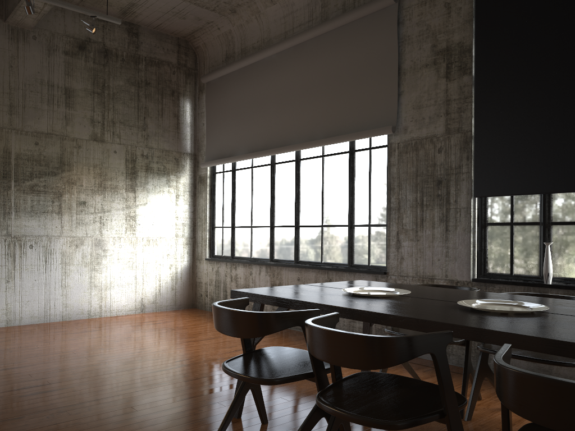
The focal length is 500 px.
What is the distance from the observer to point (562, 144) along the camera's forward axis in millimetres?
4813

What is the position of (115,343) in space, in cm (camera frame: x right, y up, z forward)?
(-226, -148, 654)

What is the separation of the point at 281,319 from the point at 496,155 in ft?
11.5

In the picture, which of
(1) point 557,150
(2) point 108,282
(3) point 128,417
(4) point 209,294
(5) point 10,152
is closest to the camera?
(3) point 128,417

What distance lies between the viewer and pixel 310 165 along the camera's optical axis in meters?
7.56

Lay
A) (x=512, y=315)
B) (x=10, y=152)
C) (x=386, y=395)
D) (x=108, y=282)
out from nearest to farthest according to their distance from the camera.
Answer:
(x=386, y=395)
(x=512, y=315)
(x=10, y=152)
(x=108, y=282)

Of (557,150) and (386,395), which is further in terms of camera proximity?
(557,150)

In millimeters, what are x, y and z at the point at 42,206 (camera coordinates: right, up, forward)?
(-3924, 397, 7985)

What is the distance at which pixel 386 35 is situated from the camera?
633 cm

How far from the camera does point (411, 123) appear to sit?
20.0 ft

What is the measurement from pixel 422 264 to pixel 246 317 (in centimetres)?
351

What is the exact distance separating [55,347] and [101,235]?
2733 millimetres

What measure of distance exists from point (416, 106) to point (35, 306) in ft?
21.3

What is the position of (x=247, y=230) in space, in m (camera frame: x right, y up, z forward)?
(-0.71, 0.01, 8.74)

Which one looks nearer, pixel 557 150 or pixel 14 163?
pixel 557 150

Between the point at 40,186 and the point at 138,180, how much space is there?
5.48 ft

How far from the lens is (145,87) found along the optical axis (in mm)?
9138

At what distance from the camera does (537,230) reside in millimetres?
5054

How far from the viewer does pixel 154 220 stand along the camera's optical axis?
927 cm

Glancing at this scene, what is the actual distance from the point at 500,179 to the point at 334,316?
3.24 metres

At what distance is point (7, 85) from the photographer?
25.1ft

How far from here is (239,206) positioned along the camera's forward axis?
8932mm
